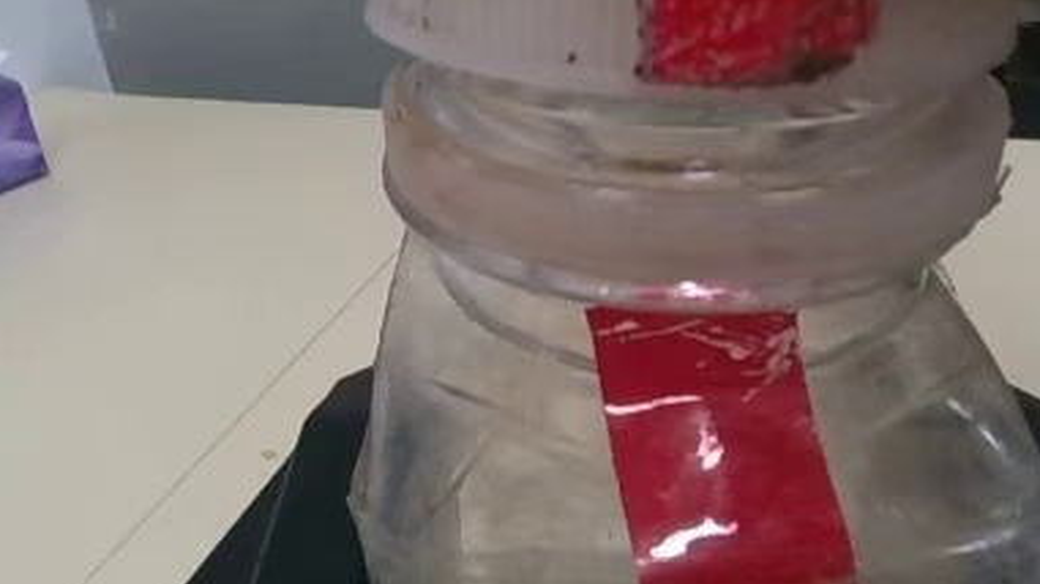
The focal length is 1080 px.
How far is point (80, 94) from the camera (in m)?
0.771
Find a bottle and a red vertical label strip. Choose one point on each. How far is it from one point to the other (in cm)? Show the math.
Bottle: at (708, 88), depth ≈ 5.8 cm
Red vertical label strip: at (743, 558), depth ≈ 5.7 cm
Gap across the image ≈ 2.5 cm
Depth gap = 5.8 - 5.7 = 0.1 cm
Straight-line distance = √(gap across the image² + depth gap²) = √(2.5² + 0.1²) = 2.5 cm
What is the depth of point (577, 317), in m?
0.062
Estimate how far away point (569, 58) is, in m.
0.058
